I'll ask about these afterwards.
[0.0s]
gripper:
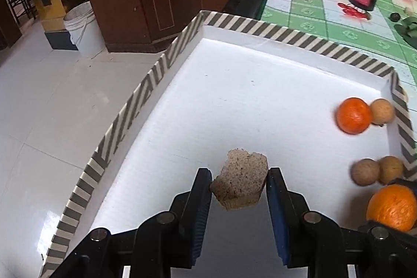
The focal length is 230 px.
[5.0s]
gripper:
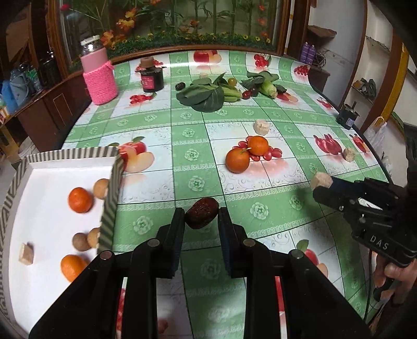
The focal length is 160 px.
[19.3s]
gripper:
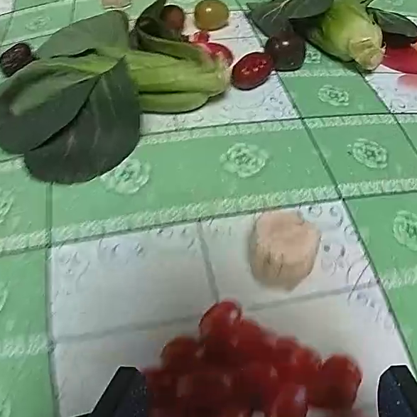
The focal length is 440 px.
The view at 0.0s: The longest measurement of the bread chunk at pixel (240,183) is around 33 mm.
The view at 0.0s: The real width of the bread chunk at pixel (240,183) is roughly 23 mm.
